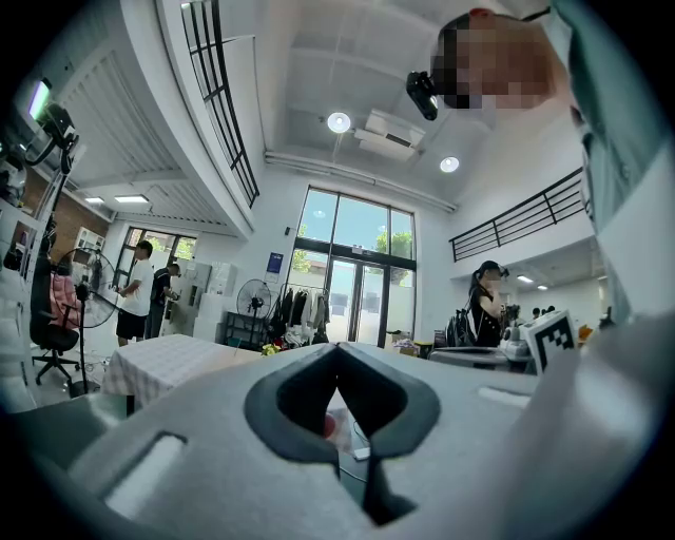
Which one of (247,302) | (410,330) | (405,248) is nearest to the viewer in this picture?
(247,302)

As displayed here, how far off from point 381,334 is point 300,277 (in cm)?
248.2

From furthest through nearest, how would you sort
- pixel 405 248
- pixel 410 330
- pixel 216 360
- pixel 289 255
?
1. pixel 405 248
2. pixel 410 330
3. pixel 289 255
4. pixel 216 360

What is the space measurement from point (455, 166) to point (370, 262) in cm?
347.6

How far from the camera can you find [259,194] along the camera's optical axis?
12.166 feet

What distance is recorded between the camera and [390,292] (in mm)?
4071

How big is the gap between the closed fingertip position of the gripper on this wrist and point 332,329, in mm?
3776

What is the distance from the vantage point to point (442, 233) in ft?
14.925

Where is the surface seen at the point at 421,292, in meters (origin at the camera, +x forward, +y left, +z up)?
(3.944, -2.308, -0.709)

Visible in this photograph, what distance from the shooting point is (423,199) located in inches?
173.06

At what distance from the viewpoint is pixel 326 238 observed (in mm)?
4063

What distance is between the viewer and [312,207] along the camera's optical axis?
13.785ft

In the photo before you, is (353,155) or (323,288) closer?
(323,288)

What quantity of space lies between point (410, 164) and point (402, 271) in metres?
3.400

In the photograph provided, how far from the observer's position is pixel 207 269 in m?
2.700

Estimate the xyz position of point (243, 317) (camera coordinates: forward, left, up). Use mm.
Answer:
(2788, 1833, -1020)

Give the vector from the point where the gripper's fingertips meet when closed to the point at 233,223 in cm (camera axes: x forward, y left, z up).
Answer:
(246.3, 189.5, 85.7)

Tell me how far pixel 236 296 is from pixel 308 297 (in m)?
1.585

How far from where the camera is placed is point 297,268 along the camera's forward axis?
3742 millimetres

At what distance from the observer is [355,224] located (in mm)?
4362

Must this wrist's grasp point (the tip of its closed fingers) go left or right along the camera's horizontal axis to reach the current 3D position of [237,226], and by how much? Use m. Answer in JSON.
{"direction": "left", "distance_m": 1.902}

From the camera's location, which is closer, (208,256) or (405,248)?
(208,256)

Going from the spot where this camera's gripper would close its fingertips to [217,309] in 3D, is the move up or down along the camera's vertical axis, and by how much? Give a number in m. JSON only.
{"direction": "down", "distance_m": 0.759}

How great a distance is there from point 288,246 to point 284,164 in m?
2.383

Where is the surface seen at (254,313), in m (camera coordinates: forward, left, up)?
(2.510, 1.408, -0.822)

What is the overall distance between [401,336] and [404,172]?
4947 millimetres

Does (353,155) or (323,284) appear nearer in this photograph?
(323,284)
